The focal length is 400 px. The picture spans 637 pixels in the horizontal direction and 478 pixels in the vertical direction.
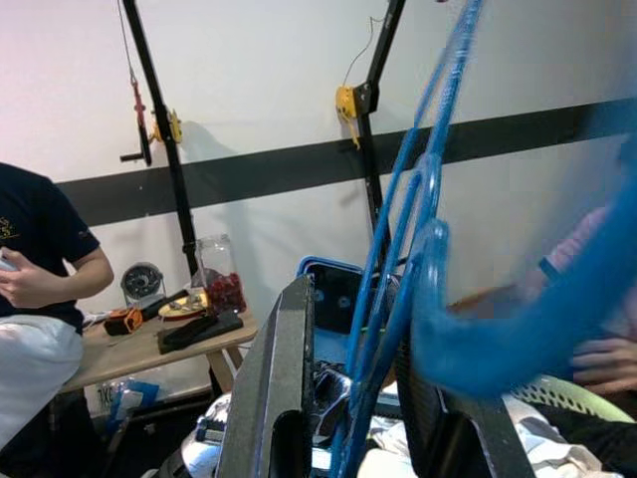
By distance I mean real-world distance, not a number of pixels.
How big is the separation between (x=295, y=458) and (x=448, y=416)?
2.6 centimetres

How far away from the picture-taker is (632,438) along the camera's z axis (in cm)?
43.0

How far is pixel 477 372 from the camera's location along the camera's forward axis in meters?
0.057

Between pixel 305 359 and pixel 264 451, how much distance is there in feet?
0.057

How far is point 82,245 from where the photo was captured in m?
1.113

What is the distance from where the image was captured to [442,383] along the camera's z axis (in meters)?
0.063

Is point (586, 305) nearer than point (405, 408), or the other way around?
point (586, 305)

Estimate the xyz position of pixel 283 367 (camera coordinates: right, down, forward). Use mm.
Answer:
(-6, 24, 72)

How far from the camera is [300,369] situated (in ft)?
0.237

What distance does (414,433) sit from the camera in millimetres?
76

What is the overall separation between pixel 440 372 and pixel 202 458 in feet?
0.848

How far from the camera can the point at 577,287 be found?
4.2 cm

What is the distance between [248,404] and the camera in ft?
0.222

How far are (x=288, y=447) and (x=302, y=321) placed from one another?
0.082 ft

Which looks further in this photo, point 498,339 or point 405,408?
point 405,408

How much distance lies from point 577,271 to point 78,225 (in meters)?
1.273

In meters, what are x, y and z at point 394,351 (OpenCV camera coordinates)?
(0.015, 0.023, 0.080)

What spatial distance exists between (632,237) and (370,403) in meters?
0.062

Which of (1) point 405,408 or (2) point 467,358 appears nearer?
(2) point 467,358

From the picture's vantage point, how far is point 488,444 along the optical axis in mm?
63

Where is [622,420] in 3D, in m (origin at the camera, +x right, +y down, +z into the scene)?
(0.401, 0.245, 0.527)
